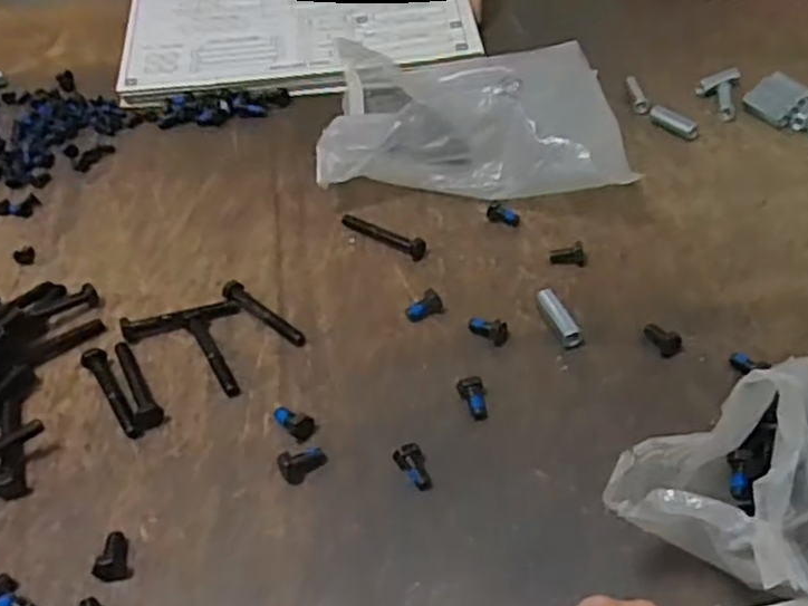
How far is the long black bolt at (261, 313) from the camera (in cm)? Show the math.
Opposite edges: (224, 285), (306, 340)
Physical size ~ 7.0 cm
Size in the image = sqrt((306 - 224)**2 + (340 - 285)**2) = 99 px
Focal length ~ 790 px
Depth = focal length * physical size / size in the image = 790 * 7.0 / 99 = 55.9 cm
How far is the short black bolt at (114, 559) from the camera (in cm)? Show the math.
Opposite edges: (112, 531), (112, 582)
Physical size ~ 2.8 cm
Size in the image = 582 - 531 = 51 px
Depth = focal length * physical size / size in the image = 790 * 2.8 / 51 = 43.4 cm
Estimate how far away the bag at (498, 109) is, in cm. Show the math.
Opposite edges: (316, 172), (639, 174)
Physical size ~ 28.8 cm
Size in the image = sqrt((639 - 316)**2 + (174 - 172)**2) = 323 px
Depth = focal length * physical size / size in the image = 790 * 28.8 / 323 = 70.4 cm
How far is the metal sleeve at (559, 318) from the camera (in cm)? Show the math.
Opposite edges: (538, 290), (578, 346)
Physical size ~ 4.8 cm
Size in the image = sqrt((578 - 538)**2 + (346 - 290)**2) = 69 px
Depth = focal length * physical size / size in the image = 790 * 4.8 / 69 = 55.0 cm
